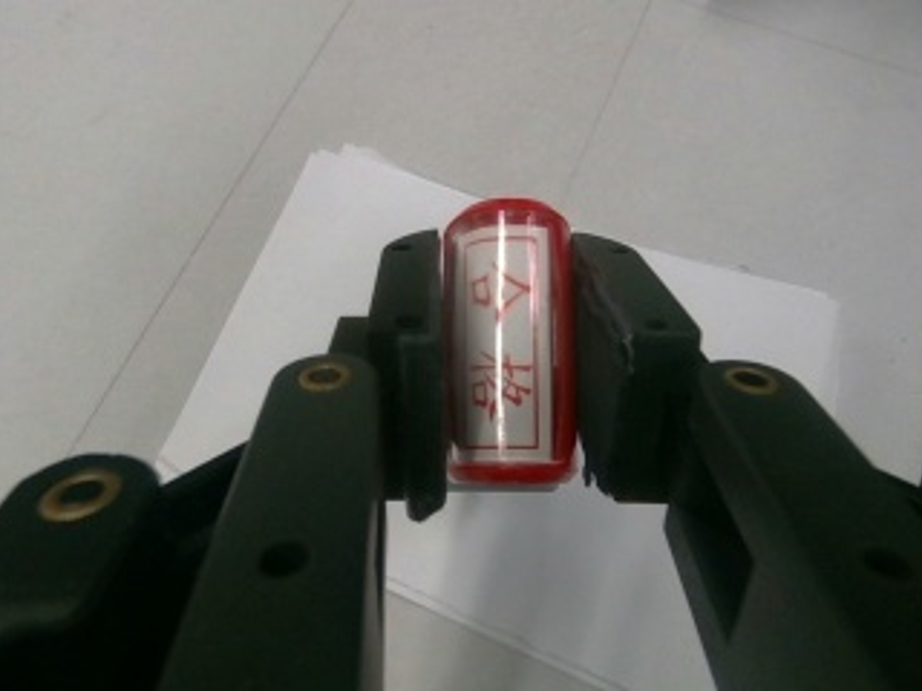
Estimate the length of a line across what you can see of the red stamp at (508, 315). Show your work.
True span: about 4.7 cm
Opposite edges: (508, 200), (508, 488)
Apparent span = 488 - 200 = 288 px
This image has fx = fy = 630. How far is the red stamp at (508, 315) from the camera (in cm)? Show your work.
Distance = focal length * true span / apparent span = 630 * 4.7 / 288 = 10.3 cm
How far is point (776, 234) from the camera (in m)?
0.176
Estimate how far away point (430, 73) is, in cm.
19.7
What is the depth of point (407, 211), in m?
0.180
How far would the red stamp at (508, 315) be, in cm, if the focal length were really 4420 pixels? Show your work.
Distance = focal length * true span / apparent span = 4420 * 4.7 / 288 = 72.1 cm
